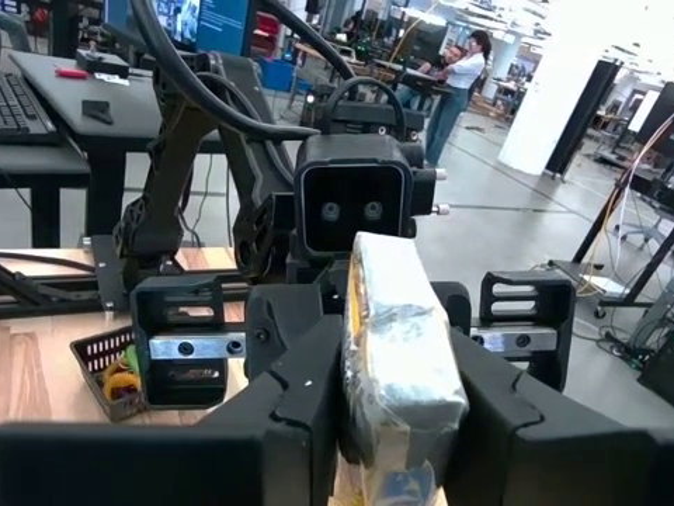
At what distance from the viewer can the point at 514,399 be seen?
65mm

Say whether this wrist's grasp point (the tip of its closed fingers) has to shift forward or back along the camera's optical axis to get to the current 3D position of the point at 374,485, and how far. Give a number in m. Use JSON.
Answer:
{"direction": "back", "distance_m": 0.037}

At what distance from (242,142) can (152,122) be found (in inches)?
31.08

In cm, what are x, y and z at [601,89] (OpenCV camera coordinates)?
(316.3, -195.7, 542.6)

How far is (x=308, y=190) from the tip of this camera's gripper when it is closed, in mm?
100

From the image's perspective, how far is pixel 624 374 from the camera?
272.3 cm

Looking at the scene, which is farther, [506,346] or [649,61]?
[649,61]

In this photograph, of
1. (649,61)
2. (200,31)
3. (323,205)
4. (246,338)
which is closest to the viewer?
(246,338)

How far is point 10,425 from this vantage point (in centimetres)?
3.5

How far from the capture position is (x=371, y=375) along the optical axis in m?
0.068

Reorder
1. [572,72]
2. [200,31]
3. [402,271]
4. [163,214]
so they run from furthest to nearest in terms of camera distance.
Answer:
[572,72] → [200,31] → [163,214] → [402,271]

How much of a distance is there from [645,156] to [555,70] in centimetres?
284.5

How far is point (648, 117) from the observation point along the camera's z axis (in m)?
3.104

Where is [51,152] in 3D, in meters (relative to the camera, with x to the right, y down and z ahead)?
(-0.599, -0.210, 0.947)

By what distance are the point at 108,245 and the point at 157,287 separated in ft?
2.257

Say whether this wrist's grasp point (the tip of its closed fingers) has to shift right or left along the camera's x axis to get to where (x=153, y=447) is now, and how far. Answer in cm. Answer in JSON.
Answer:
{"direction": "left", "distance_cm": 2.4}

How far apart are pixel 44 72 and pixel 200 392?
1.303 m

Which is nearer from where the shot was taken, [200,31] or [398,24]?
[200,31]

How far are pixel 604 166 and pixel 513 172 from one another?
3.740 feet

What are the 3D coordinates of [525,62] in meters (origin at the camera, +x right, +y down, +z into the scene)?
(2.371, -2.391, 5.712)

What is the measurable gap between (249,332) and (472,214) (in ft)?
14.527

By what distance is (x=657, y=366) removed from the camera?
264.1 cm

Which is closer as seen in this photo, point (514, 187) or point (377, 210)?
point (377, 210)

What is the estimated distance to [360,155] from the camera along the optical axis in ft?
0.641

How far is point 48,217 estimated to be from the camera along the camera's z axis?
1.381m

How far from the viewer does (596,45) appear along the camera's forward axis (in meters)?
5.187

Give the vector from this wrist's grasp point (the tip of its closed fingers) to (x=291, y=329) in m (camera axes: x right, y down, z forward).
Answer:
(-0.027, 0.009, 0.058)
